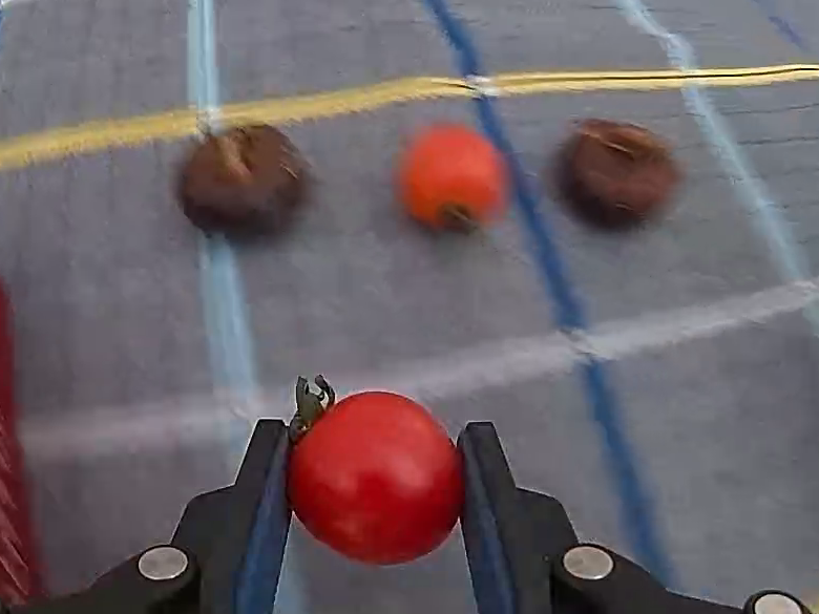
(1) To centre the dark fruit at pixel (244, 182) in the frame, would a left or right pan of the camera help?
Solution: left
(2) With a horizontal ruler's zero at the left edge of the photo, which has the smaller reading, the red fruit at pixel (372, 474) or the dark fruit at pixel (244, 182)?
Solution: the dark fruit
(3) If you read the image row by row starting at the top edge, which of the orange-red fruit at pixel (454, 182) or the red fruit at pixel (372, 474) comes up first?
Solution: the orange-red fruit
